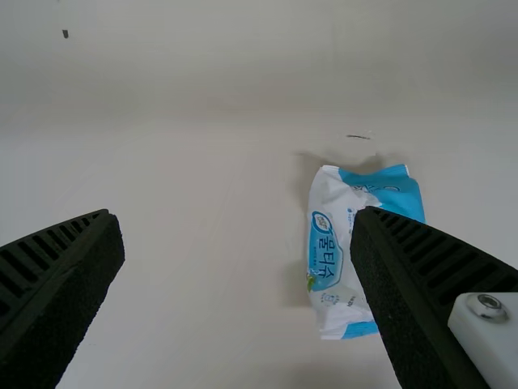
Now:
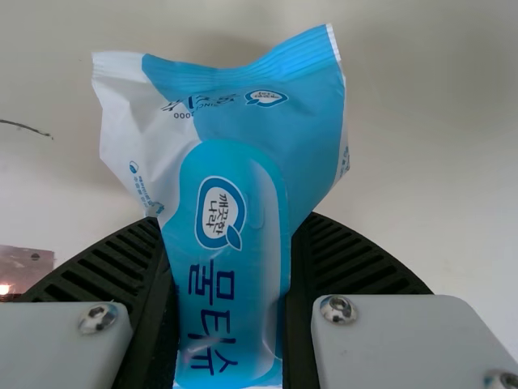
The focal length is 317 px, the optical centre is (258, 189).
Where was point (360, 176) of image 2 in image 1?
[499, 126]
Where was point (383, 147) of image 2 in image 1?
[506, 108]
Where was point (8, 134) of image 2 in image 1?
[353, 139]
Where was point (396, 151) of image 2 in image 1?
[512, 109]
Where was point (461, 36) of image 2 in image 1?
out of view
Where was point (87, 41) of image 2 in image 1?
[374, 89]
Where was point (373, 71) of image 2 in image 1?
[492, 72]
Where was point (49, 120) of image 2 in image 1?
[367, 129]
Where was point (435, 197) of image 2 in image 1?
out of view
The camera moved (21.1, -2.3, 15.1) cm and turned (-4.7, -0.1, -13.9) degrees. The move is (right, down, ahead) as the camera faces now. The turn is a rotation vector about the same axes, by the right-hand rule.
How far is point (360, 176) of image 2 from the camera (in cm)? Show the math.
In image 1: (499, 126)
Lens distortion: small
Without the rotation = (499, 126) rotated by (4.7, 0.1, 13.9) degrees = (514, 160)
Shift in x = 514 - 360 = 154 px
Pixels from centre = 514 - 258 = 256 px
Depth = (focal length * move right - pixels from centre * move ahead) / shift = (317 * 21.1 - 256 * 15.1) / 154 = (6688.7 - 3865.6) / 154 = 2823.1 / 154 = 18.3 cm
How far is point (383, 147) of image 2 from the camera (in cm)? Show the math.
In image 1: (506, 108)
Lens distortion: small
Without the rotation = (506, 108) rotated by (4.7, 0.1, 13.9) degrees = (527, 144)
Shift in x = 527 - 383 = 144 px
Pixels from centre = 527 - 258 = 269 px
Depth = (focal length * move right - pixels from centre * move ahead) / shift = (317 * 21.1 - 269 * 15.1) / 144 = (6688.7 - 4061.9) / 144 = 2626.8 / 144 = 18.2 cm
